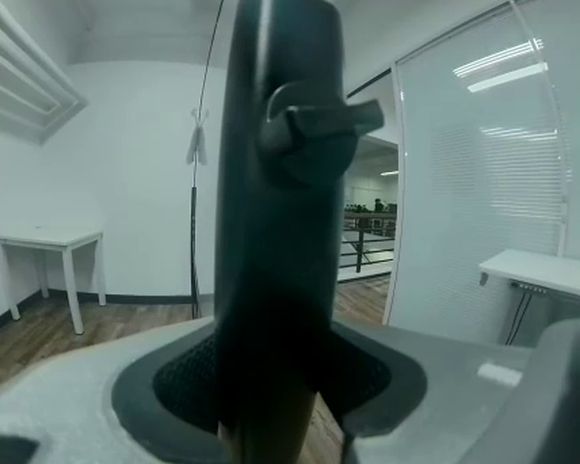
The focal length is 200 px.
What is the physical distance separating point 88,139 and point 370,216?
3.719 m

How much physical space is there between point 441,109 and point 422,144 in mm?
305

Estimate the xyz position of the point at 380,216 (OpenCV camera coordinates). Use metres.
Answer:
(1.414, -0.231, 3.095)

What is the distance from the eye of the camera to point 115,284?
163.2 centimetres

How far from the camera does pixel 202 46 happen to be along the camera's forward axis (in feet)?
5.449

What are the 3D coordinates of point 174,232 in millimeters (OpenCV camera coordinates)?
(-1129, 18, 1811)

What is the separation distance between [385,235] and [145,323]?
3.470m

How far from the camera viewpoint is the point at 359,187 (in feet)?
9.644

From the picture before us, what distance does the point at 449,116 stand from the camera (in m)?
1.151

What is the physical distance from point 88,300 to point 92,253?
1.798ft

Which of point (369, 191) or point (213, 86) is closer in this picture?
point (213, 86)

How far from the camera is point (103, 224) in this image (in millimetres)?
1519

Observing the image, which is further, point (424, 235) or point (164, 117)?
point (164, 117)

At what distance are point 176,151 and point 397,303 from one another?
2.441 m

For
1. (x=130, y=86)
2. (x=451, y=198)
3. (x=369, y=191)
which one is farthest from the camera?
(x=369, y=191)

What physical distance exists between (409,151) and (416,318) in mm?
1322

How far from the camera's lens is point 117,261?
1.616 m

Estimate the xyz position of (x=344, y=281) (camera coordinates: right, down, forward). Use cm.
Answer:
(79.6, 71.8, 291.4)

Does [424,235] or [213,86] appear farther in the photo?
[213,86]

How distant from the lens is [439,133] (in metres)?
1.242

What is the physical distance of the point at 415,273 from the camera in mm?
1493

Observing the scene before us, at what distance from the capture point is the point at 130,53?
52.27 inches

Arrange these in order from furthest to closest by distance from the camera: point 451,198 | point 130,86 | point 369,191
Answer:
point 369,191
point 130,86
point 451,198
